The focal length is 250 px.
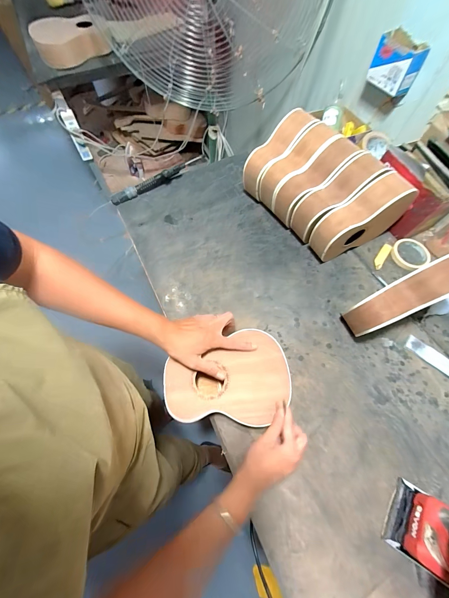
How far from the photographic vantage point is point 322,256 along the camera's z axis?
618 millimetres

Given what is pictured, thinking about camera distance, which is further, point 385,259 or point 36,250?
point 385,259

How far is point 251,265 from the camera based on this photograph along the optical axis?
25.84 inches

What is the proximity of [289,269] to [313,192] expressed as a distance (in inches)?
7.47

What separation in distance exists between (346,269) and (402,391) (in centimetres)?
30.6

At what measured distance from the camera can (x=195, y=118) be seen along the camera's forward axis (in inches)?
64.42

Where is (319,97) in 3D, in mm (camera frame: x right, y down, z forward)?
(378, -808, 1003)

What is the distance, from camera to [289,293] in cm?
62.8

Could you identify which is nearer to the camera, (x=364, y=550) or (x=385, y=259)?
(x=364, y=550)

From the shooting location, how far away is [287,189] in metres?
0.611

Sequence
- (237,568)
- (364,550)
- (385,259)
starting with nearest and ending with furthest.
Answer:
1. (364,550)
2. (385,259)
3. (237,568)

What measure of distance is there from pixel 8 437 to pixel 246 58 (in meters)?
1.265

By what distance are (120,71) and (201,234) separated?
3.178 ft

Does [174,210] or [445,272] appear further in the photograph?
[174,210]

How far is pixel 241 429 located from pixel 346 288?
42.0 centimetres

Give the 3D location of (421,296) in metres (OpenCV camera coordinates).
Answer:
(0.369, -0.004, 0.469)

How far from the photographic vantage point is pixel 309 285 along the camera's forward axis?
25.26 inches

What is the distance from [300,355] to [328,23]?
1019 millimetres

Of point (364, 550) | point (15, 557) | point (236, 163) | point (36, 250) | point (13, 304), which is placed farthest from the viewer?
point (236, 163)

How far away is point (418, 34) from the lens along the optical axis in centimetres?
59.1

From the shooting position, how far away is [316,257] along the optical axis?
671 mm

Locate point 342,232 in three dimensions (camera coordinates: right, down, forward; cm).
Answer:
(25.7, -14.5, 54.7)

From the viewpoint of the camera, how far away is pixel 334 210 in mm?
574
